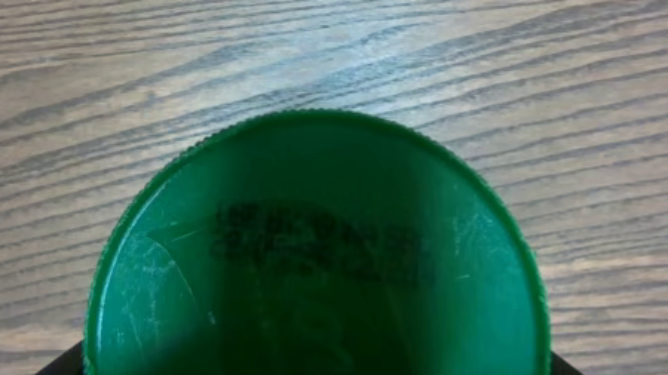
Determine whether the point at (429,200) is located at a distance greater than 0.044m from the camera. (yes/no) yes
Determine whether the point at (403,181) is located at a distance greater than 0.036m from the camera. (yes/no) yes
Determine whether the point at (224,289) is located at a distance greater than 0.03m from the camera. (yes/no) yes
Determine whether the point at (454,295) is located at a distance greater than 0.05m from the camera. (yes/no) yes
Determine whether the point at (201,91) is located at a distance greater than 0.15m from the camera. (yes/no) yes
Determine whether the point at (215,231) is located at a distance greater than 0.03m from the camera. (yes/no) yes
